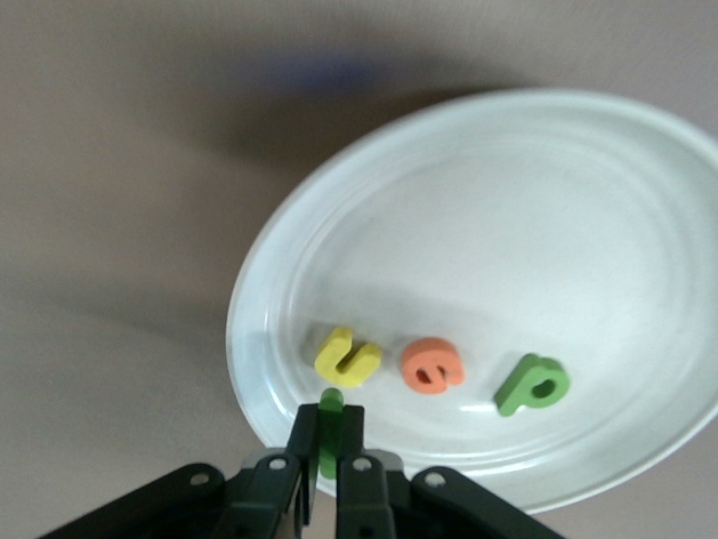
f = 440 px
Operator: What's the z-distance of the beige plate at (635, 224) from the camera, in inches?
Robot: 6.2
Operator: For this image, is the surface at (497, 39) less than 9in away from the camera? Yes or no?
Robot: Yes
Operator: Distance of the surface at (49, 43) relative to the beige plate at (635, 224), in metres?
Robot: 0.204
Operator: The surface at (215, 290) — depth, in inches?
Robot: 7.1
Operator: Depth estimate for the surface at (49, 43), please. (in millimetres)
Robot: 137
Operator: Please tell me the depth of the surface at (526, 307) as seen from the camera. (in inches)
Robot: 7.0
